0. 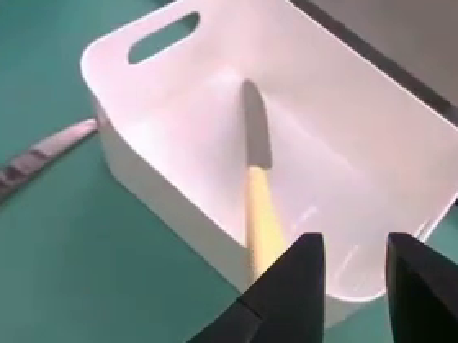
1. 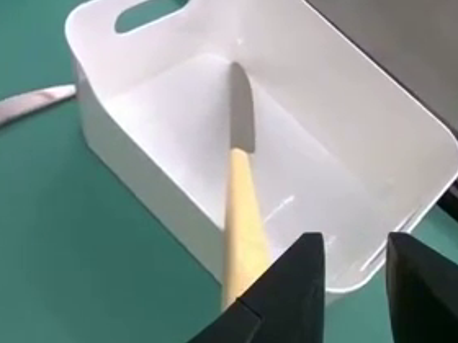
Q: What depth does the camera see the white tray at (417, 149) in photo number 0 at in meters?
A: About 0.319 m from the camera.
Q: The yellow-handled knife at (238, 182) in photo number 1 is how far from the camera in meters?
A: Roughly 0.272 m.
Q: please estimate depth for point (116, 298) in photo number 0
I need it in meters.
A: I'd estimate 0.298 m.
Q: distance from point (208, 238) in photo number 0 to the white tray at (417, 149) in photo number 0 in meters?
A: The distance is about 0.139 m.
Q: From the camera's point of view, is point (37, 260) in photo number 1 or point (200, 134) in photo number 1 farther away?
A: Point (200, 134) in photo number 1 is deeper.
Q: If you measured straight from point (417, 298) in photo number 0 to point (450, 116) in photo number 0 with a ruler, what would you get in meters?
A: Around 1.697 m.
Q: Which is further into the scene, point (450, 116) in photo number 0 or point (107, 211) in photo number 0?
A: Point (450, 116) in photo number 0 is the more distant one.
